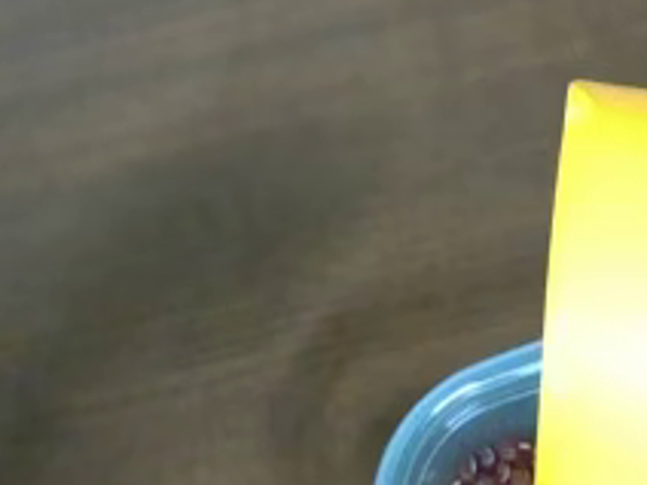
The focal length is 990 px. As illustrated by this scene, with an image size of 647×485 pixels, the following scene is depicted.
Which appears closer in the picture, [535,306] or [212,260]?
[535,306]

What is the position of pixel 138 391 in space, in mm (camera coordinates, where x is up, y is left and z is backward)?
(-51, 60, -358)

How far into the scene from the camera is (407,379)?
0.336m

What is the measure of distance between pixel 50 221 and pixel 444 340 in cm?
15.7

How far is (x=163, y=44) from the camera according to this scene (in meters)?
0.430

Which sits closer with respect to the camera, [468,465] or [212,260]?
[468,465]

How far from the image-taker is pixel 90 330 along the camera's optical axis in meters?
0.373

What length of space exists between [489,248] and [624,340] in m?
0.264

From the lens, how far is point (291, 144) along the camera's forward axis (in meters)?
0.392

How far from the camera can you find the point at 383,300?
352mm

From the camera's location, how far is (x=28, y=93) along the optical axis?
1.416ft

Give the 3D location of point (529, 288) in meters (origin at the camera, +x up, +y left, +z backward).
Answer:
(-0.016, -0.072, -0.341)

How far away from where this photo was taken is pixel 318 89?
0.402 m

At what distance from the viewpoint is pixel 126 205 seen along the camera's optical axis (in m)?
0.396

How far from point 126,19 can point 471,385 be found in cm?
25.6

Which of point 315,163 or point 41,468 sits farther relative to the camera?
point 315,163

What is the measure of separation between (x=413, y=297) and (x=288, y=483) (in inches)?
2.96

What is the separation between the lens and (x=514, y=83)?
0.383m

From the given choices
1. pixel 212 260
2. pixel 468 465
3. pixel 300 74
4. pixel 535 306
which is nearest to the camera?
pixel 468 465

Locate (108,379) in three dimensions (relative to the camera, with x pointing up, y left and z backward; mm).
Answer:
(-47, 70, -363)

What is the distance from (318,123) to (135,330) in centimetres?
10.2

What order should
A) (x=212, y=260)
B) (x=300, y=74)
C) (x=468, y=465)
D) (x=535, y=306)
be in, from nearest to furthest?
(x=468, y=465)
(x=535, y=306)
(x=212, y=260)
(x=300, y=74)
